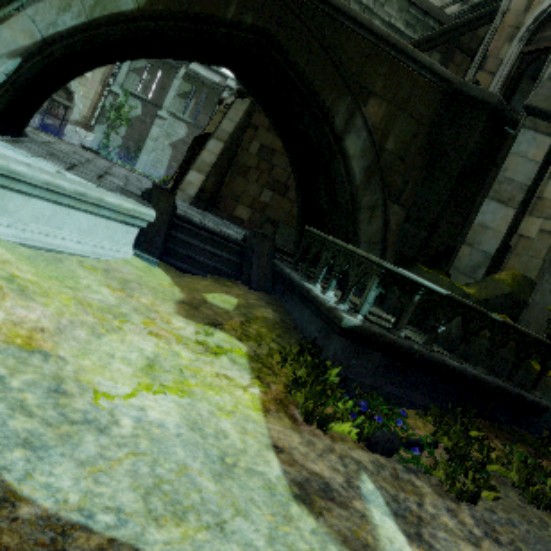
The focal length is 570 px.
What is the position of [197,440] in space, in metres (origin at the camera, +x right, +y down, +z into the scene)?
(-0.68, 1.48, 5.06)

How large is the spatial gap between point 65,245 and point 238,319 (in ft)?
9.08

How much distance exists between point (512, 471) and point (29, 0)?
10399mm

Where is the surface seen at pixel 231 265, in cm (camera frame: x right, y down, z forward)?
(-86, -18, 1178)

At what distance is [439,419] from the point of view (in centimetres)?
811

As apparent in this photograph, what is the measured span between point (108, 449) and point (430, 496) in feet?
11.9

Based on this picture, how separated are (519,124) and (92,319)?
9.93 meters

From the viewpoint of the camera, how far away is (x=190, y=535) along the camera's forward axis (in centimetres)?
382

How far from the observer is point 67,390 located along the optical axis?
4.87 meters

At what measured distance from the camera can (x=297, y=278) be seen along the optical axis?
10305mm

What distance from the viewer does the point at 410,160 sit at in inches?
473

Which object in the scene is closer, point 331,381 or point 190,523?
point 190,523

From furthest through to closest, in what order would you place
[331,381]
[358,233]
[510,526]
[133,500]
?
[358,233], [331,381], [510,526], [133,500]

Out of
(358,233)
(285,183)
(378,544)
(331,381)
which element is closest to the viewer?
(378,544)

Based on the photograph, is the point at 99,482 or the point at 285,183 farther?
the point at 285,183

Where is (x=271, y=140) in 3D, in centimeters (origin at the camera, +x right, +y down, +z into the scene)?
(-9, -440, 1909)

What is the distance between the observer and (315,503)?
4974 millimetres

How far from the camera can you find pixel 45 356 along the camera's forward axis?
525 centimetres

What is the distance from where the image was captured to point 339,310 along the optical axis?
826cm

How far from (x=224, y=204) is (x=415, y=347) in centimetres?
1200

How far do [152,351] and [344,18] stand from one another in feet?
25.5

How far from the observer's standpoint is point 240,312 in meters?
9.28

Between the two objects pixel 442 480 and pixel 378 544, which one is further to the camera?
pixel 442 480
